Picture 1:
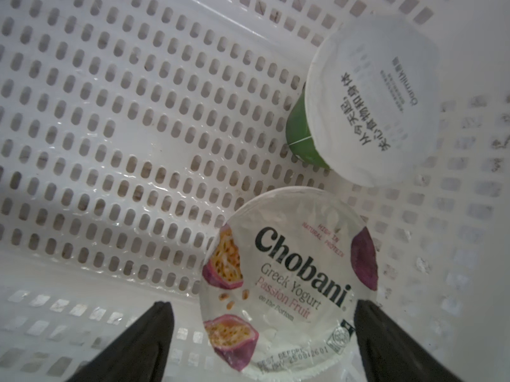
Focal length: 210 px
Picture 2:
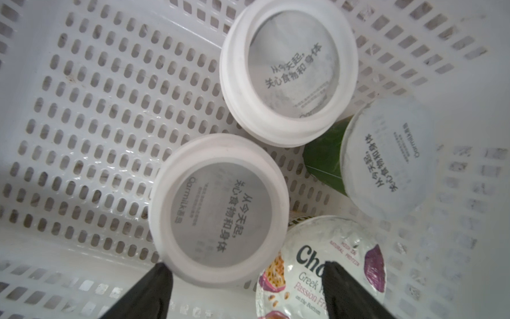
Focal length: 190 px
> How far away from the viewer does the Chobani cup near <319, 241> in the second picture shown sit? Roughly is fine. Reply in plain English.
Its depth is about 127mm.
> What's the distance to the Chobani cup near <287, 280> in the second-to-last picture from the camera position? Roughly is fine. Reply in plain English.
That's 107mm.
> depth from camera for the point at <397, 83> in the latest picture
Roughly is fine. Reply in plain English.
It's 144mm away.
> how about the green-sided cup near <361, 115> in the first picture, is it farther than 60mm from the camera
Yes.
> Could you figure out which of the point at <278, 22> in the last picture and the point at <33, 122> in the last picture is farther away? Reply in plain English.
I think the point at <33, 122> in the last picture.
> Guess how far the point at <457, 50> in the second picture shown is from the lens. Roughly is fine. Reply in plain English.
The camera is 114mm from the point at <457, 50> in the second picture shown.
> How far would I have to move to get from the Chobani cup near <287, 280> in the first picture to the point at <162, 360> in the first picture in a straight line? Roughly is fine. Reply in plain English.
Around 61mm, point to point.
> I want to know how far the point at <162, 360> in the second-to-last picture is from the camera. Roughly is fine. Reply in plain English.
Roughly 90mm from the viewpoint.
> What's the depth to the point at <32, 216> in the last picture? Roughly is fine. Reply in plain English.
I'd estimate 139mm.
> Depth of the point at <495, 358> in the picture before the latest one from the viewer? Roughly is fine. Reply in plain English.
The point at <495, 358> in the picture before the latest one sits about 74mm away.
